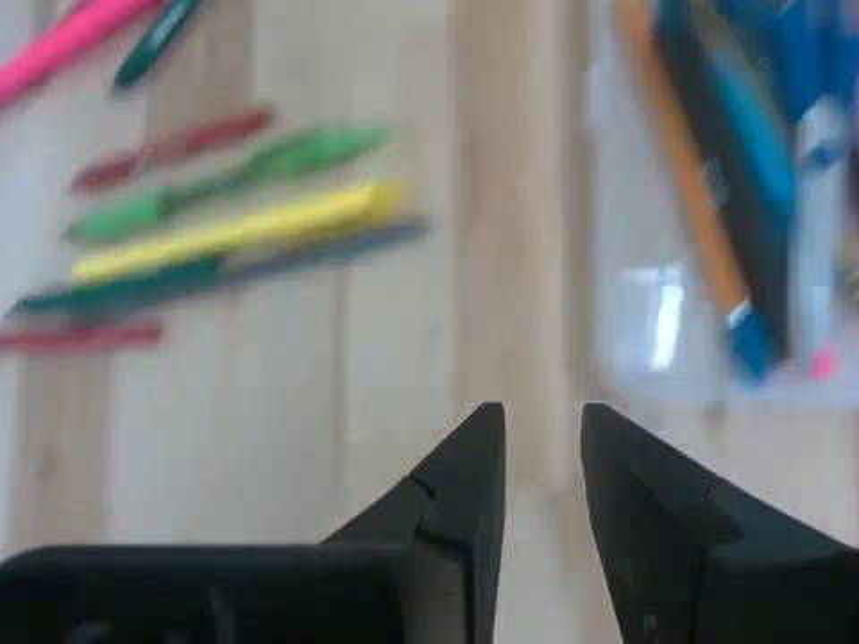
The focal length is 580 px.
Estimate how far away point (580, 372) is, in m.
0.229
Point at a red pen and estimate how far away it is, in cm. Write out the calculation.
Location: (219, 135)
Edges: (71, 186), (275, 113)
Size in pixels = √((275 − 71)² + (186 − 113)²) = 217 px
Real size ≈ 9.2 cm
Depth = focal length × real size / size in pixels = 580 × 9.2 / 217 = 24.6 cm
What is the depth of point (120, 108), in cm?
25.0
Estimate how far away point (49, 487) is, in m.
0.228
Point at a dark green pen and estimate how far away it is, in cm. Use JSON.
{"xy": [151, 38], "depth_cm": 24.8}
